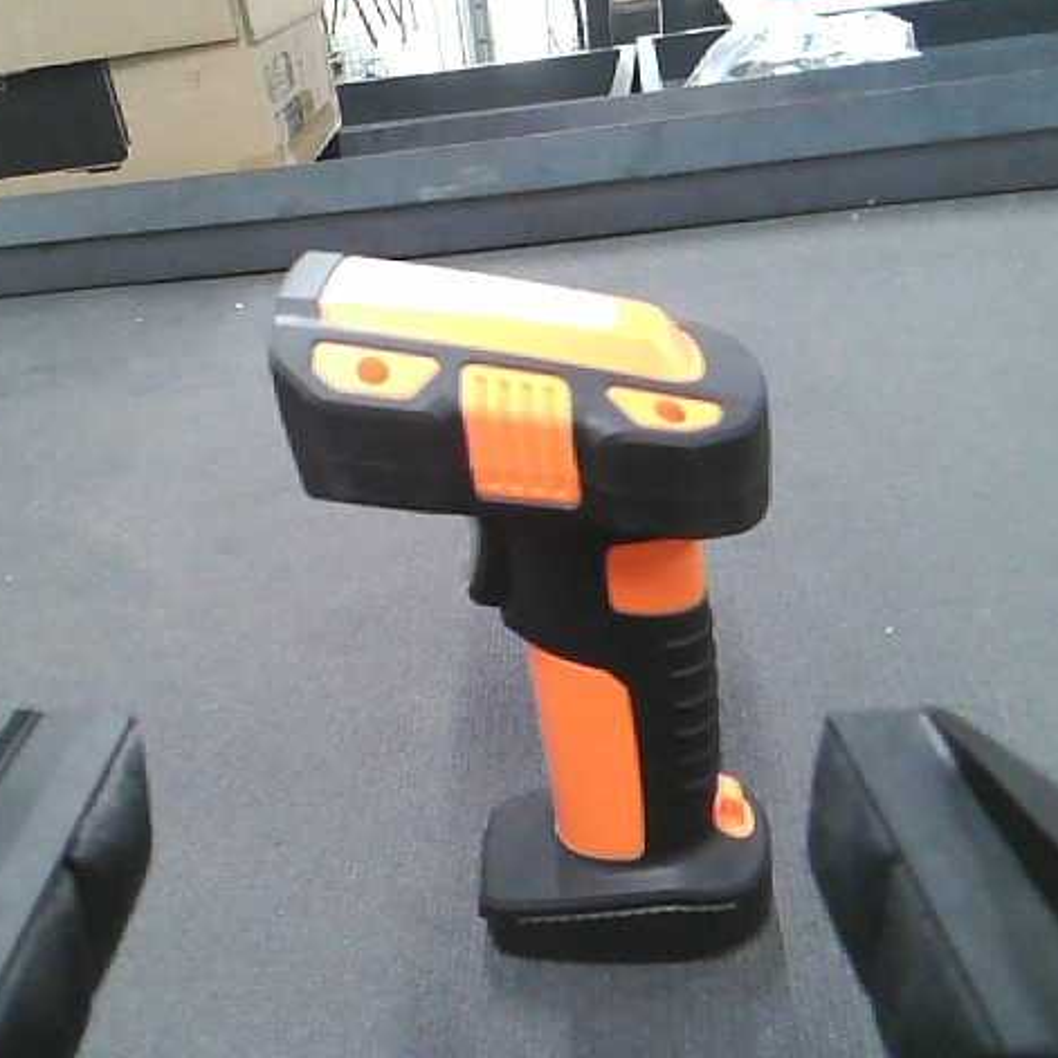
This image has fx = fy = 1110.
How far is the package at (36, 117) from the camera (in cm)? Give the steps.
True size ≈ 8.8 cm
Edges: (28, 70), (49, 189)
Size in pixels = √((49 − 28)² + (189 − 70)²) = 121 px
Depth = focal length × true size / size in pixels = 1110 × 8.8 / 121 = 80.7 cm
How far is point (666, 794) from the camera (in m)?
0.28
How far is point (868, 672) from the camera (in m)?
0.38
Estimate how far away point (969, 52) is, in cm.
93.7
